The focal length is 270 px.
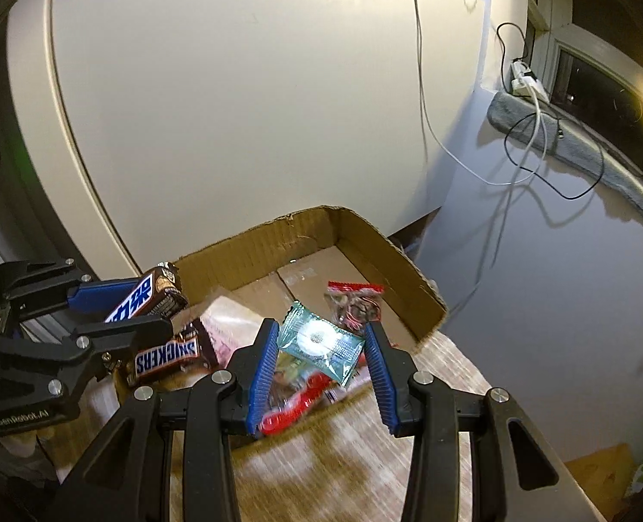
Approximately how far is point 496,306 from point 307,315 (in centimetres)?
64.4

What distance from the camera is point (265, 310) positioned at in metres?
0.255

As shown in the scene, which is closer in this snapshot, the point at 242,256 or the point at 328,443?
the point at 328,443

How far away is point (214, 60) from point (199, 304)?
0.236 meters

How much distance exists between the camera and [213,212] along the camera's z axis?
0.262 meters

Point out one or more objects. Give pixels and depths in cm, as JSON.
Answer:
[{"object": "bar", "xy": [145, 298], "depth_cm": 11.1}, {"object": "box", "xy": [382, 242], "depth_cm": 24.4}, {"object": "small teal snack packet", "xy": [319, 339], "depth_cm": 11.8}]

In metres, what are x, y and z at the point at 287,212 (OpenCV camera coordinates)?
(-0.043, -0.062, 0.328)

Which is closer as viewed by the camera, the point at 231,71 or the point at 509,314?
the point at 231,71

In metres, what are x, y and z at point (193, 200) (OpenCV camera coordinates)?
(-0.127, -0.060, 0.236)

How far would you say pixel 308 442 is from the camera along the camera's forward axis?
17.5 centimetres

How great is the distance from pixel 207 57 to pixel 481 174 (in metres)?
0.552

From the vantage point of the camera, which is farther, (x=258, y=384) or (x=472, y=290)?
(x=472, y=290)

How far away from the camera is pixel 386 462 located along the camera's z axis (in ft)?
0.528

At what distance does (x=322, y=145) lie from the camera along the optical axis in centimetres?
29.1

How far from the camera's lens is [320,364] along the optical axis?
113 millimetres

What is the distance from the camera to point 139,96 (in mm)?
140

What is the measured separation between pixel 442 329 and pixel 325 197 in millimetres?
648

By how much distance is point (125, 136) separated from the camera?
0.152 m
